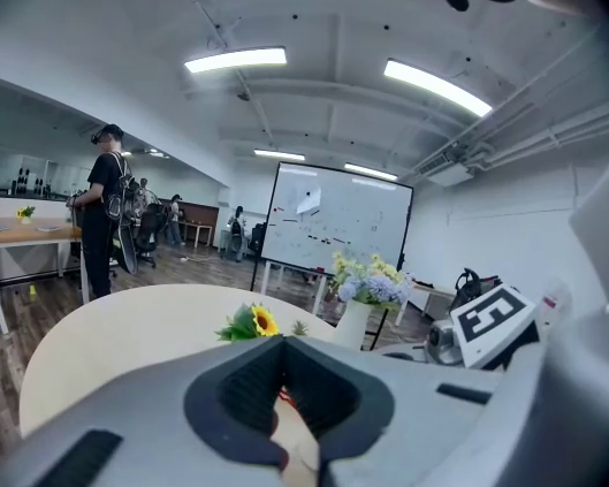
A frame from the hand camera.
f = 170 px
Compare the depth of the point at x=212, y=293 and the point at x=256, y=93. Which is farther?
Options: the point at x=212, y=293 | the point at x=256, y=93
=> the point at x=256, y=93
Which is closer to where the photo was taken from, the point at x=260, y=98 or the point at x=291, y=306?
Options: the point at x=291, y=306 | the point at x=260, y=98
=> the point at x=291, y=306
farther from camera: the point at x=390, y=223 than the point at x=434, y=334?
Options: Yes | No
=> Yes
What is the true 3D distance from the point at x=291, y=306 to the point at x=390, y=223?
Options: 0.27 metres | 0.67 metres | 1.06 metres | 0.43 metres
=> 1.06 metres
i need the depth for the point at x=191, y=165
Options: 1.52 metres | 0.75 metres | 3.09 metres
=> 3.09 metres
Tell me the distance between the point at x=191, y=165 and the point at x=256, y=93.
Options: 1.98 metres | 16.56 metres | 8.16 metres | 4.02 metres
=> 1.98 metres
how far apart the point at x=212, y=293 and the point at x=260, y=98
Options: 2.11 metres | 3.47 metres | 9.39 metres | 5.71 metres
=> 3.47 metres
